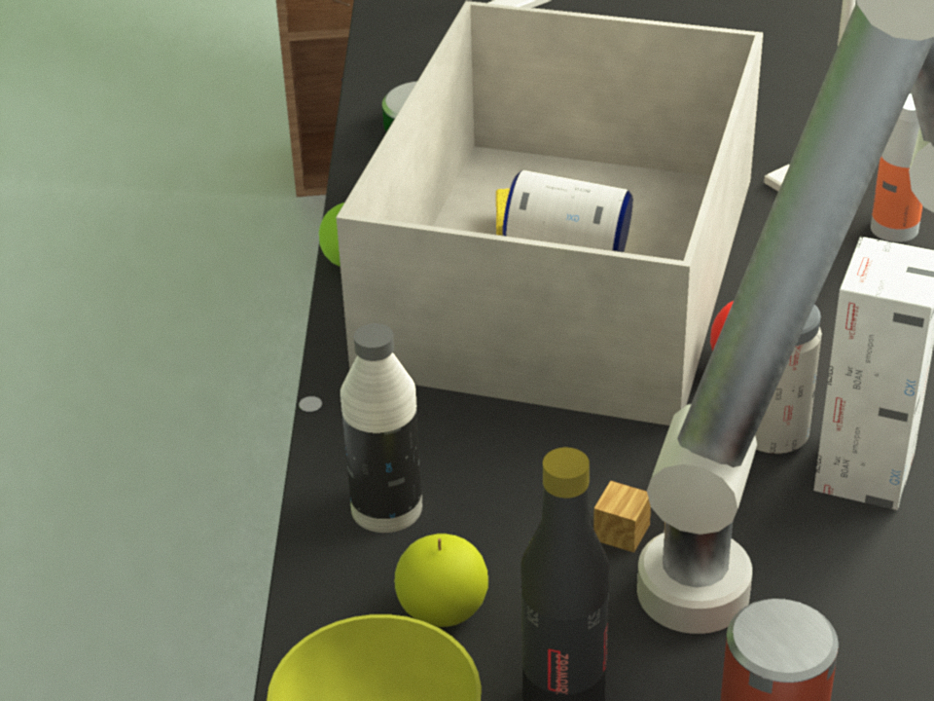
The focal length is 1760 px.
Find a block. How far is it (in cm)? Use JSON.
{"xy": [622, 516], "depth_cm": 138.2}
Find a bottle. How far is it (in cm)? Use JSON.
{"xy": [894, 182], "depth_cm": 168.5}
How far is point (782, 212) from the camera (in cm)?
110.6
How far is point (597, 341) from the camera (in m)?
1.484
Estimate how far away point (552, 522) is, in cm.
115.8
